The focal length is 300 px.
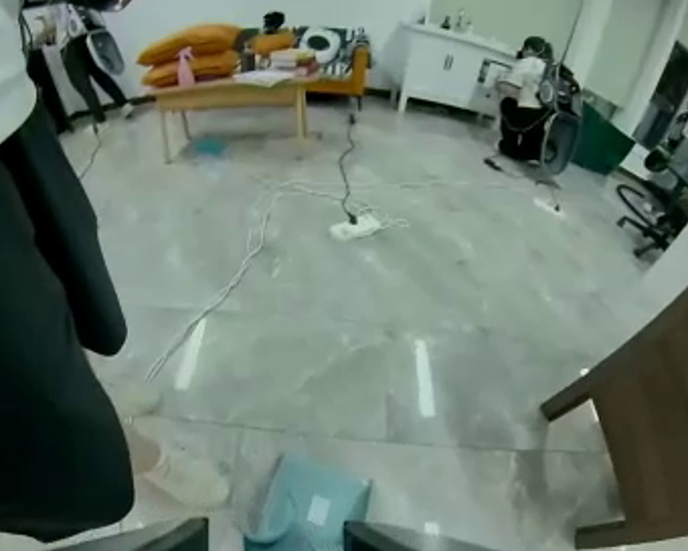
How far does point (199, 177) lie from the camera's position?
1.63 m

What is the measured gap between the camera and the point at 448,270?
1.27m

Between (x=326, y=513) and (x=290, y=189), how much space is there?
1.43 m

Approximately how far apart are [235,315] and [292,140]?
1504 millimetres

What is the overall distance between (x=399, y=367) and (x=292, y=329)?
0.35 meters

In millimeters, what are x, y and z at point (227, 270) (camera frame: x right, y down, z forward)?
(-429, -33, 1112)

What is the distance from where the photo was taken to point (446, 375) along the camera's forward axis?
90.5 cm

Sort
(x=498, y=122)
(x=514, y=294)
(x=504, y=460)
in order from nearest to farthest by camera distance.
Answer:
(x=504, y=460) < (x=514, y=294) < (x=498, y=122)

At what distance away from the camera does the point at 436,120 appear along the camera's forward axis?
2.79 metres

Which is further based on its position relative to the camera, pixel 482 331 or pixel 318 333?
pixel 482 331

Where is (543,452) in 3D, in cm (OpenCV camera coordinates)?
(62.5, 47.3, 76.2)

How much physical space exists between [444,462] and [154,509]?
77.2cm

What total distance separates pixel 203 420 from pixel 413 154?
2.01 m

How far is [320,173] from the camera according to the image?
5.692 ft

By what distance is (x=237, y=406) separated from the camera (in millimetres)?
733

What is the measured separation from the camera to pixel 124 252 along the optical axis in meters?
1.15

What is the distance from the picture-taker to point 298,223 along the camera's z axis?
1.37 meters

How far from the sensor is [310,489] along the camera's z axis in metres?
0.60

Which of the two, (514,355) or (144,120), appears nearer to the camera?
(514,355)

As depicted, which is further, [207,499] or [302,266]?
[302,266]

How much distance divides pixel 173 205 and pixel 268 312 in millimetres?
878

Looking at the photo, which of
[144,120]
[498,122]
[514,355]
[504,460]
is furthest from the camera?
[498,122]

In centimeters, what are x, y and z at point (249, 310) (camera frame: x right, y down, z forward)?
(-30.8, 10.9, 98.0)
